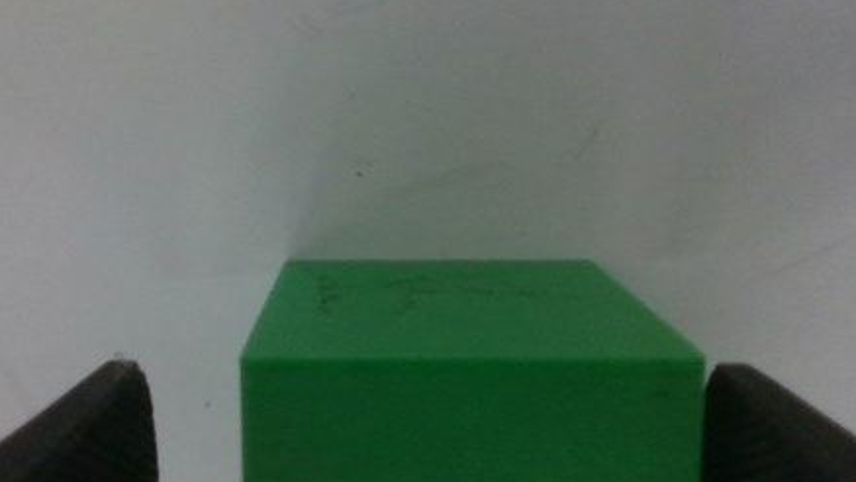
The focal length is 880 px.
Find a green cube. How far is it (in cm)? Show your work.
Pixel: (473, 388)
Endpoints: (243, 407), (702, 407)
Apparent size = 702 - 243 = 459 px
Real size ≈ 5.3 cm
Depth = focal length * real size / apparent size = 880 * 5.3 / 459 = 10.2 cm
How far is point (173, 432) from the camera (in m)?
0.149
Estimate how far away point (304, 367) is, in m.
0.100
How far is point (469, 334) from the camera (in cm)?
10.9
